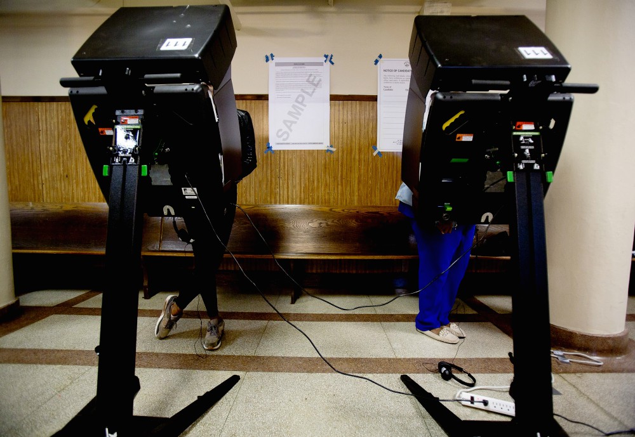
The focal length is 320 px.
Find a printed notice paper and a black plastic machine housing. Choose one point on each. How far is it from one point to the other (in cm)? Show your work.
Printed notice paper: at (392, 103), depth ≈ 236.3 cm
Black plastic machine housing: at (161, 98), depth ≈ 95.9 cm
Difference across the image ≈ 111.9 cm
Depth difference = 236.3 - 95.9 = 140.4 cm
Distance = √(difference across the image² + depth difference²) = √(111.9² + 140.4²) = 179.5 cm
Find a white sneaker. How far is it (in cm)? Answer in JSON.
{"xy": [442, 335], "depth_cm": 167.3}
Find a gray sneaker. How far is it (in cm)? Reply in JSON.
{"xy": [166, 319], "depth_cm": 166.9}
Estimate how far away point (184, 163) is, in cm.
105.3
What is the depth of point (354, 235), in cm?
229.2
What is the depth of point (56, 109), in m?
2.39
